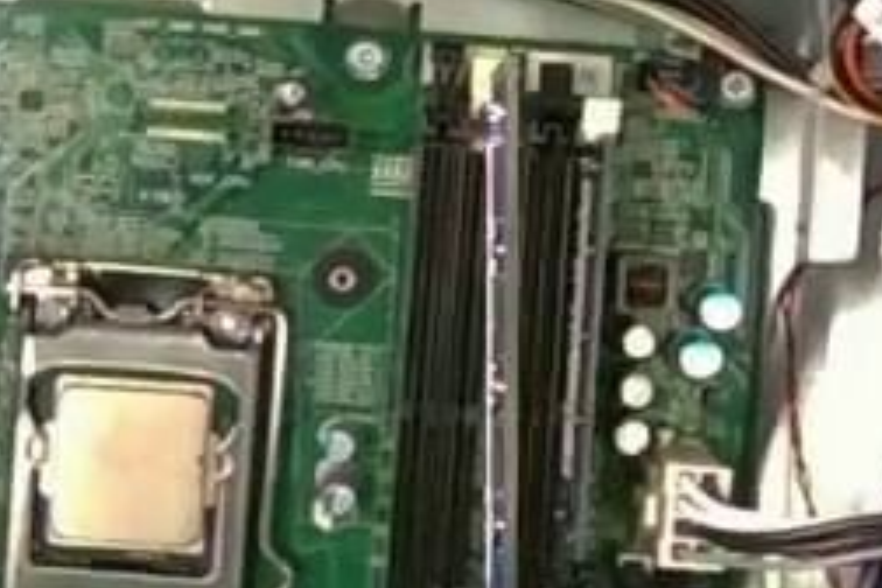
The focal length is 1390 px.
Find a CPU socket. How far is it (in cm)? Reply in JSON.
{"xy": [152, 369], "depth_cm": 26.5}
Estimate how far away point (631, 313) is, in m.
0.27
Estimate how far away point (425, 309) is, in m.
0.27
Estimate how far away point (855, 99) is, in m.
0.25
